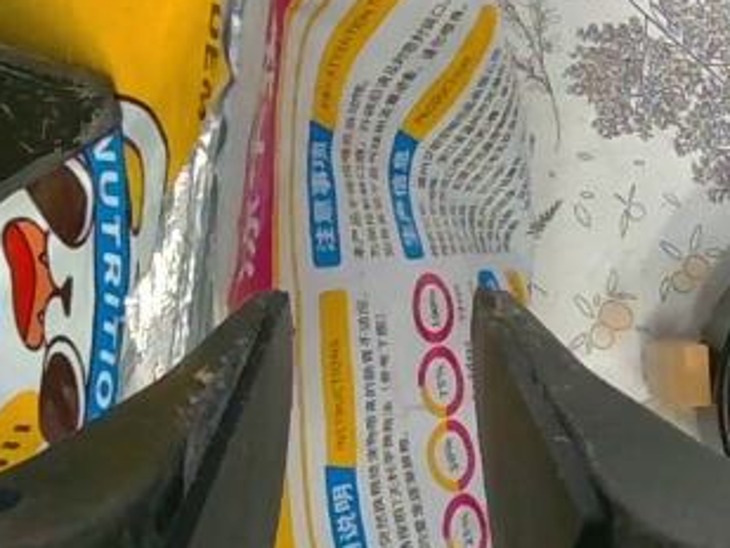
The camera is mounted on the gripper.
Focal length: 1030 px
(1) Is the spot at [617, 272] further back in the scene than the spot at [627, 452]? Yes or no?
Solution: yes
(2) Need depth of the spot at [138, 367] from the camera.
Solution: 21.1 cm
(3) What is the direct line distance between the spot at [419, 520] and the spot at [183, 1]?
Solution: 13.5 cm
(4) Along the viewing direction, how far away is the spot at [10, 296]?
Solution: 27.3 cm
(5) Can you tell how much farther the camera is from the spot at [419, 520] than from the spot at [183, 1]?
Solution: 5.9 cm
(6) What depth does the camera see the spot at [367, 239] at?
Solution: 24.9 cm
